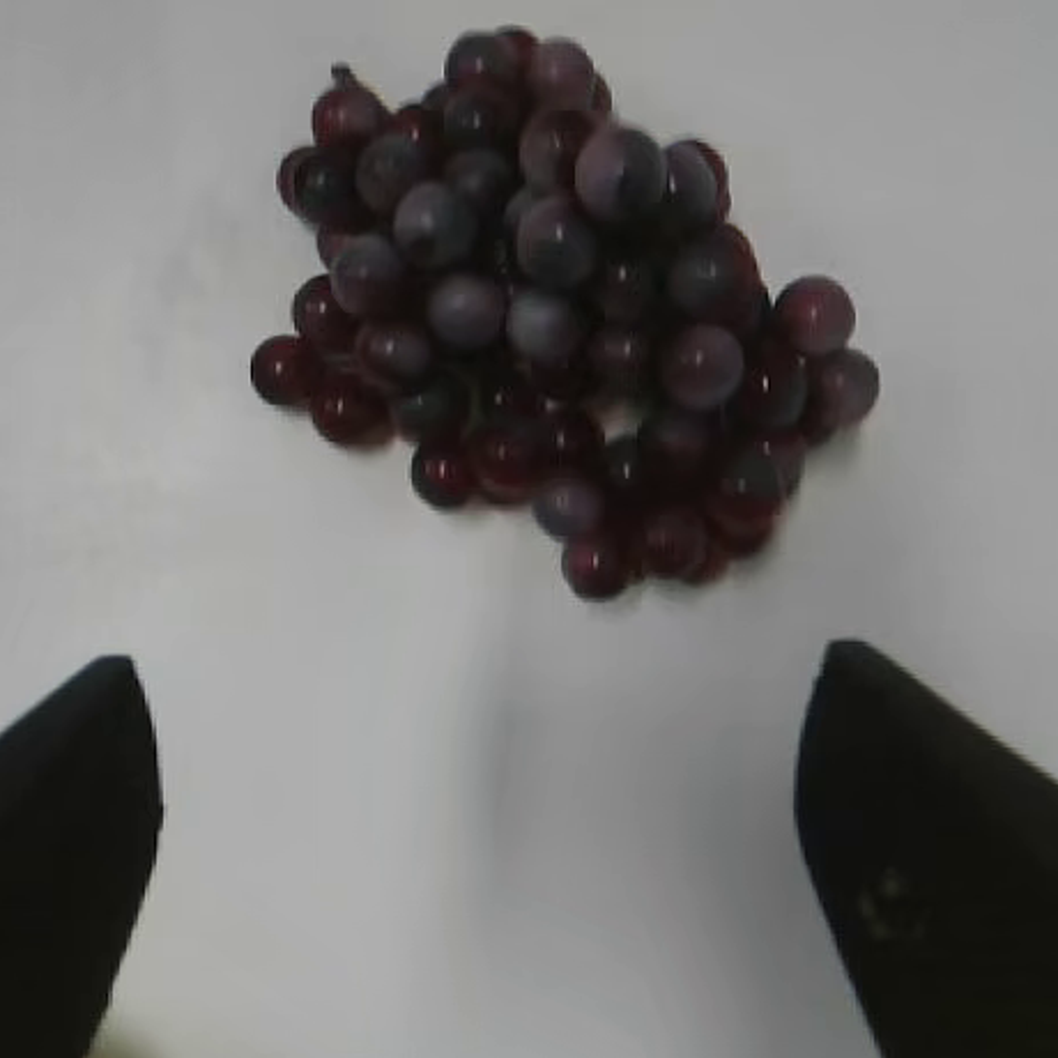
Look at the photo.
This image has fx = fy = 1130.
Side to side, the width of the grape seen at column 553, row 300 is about 0.6 inches.
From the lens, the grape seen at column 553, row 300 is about 9.4 inches away.
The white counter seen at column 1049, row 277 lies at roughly 11.1 inches from the camera.
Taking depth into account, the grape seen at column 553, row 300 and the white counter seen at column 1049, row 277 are 5.3 inches apart.
